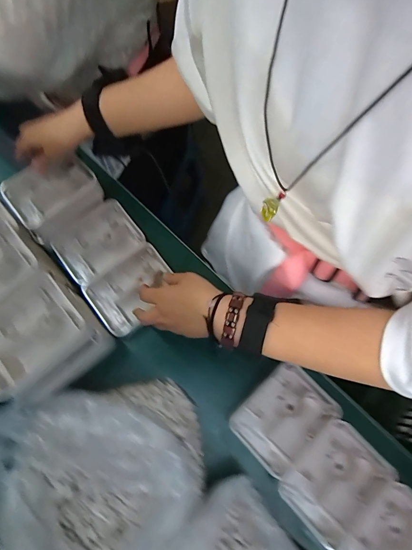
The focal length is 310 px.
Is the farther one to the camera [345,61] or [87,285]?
[87,285]

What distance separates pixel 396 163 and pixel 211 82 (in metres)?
0.18

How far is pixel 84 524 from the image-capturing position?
390 mm

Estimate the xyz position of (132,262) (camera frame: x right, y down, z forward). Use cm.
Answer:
(-12.4, -2.1, 52.0)

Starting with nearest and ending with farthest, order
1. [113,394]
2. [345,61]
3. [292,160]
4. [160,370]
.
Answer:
[345,61] → [292,160] → [113,394] → [160,370]

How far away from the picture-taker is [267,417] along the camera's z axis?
1.460 ft

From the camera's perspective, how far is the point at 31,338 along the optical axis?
393 mm

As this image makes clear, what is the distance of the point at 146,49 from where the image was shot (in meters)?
0.62

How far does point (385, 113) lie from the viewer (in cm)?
15.3

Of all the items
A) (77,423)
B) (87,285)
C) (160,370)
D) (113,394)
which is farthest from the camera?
(160,370)

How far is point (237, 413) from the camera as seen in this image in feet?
1.46

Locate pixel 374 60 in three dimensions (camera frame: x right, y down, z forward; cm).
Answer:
(7.9, -10.1, 15.0)

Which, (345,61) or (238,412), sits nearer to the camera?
(345,61)

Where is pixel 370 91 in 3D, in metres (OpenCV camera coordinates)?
(0.081, -0.090, 0.157)

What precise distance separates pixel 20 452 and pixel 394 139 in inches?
18.91

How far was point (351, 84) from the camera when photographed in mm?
164

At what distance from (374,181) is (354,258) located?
0.06 m

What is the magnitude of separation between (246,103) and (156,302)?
23.2 centimetres

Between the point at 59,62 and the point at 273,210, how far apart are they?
48.3cm

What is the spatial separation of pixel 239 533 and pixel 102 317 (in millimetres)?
320

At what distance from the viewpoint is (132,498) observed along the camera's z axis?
1.259 feet

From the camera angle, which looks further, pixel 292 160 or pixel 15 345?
pixel 15 345

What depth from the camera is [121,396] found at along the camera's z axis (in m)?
0.41
